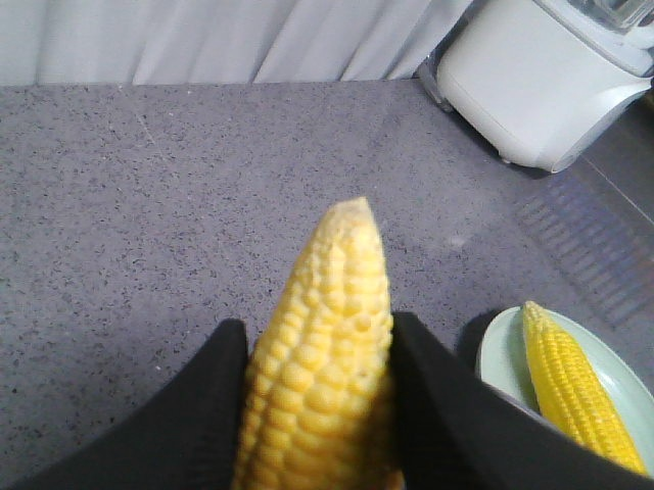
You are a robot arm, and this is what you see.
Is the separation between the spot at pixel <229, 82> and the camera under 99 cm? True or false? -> true
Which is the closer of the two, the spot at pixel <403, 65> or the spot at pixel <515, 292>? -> the spot at pixel <515, 292>
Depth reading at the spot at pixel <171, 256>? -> 32 cm
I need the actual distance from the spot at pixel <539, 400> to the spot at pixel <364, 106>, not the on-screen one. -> 35 cm
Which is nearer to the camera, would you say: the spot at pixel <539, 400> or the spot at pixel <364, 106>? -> the spot at pixel <539, 400>
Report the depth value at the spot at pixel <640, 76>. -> 56 cm
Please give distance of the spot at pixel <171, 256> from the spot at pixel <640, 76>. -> 54 cm
